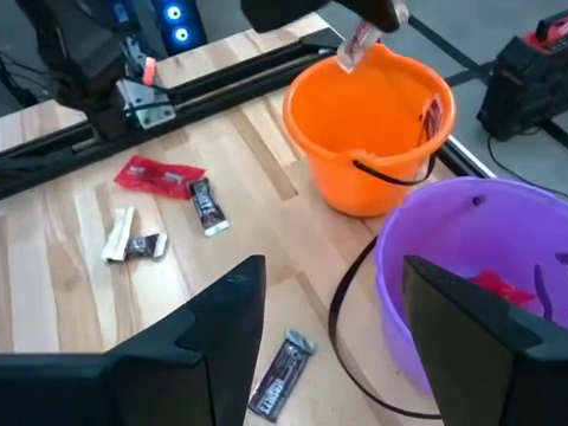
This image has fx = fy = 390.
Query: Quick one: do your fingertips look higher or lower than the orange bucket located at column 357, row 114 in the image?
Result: In the image, the fingertips appear lower than the orange bucket located at column 357, row 114.
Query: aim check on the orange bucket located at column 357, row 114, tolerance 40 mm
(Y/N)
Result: N
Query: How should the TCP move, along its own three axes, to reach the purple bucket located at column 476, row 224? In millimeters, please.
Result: It's 144 mm to the right, 80 mm down and 230 mm forward in the gripper's frame.
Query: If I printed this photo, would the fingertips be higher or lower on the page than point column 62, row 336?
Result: The fingertips are higher in the photo.
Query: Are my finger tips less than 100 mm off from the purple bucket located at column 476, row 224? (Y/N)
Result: N
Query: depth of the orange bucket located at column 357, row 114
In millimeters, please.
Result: 473 mm or so.
